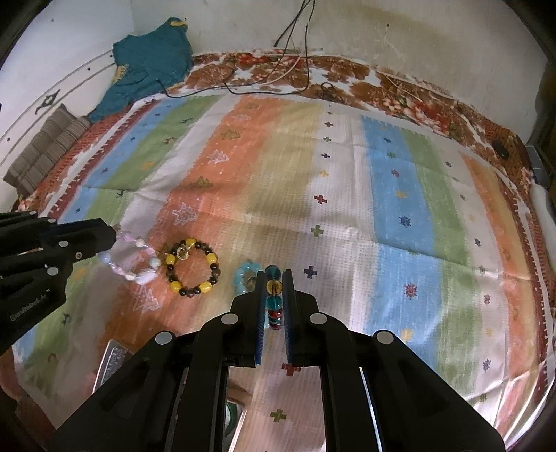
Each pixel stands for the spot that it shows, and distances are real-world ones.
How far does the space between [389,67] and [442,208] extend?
2.181 ft

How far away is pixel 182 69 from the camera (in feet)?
1.982

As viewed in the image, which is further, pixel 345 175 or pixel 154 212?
pixel 345 175

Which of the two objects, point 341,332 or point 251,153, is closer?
point 341,332

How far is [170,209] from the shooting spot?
0.295 meters

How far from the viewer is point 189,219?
0.945 ft

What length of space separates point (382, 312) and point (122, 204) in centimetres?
42.3

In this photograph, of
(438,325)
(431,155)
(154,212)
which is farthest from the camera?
(431,155)

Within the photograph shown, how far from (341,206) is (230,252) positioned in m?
0.171

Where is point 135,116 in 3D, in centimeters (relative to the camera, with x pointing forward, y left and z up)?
(48.0, 43.3, 33.5)

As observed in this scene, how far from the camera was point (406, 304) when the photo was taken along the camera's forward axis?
0.224 metres

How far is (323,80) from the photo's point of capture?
0.566 meters

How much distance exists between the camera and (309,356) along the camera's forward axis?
6.6 centimetres

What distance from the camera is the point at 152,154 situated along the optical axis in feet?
1.210

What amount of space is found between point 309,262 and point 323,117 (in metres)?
0.360

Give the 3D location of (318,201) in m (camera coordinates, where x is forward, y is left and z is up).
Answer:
(0.306, -0.060, 0.038)

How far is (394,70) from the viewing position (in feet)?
1.901
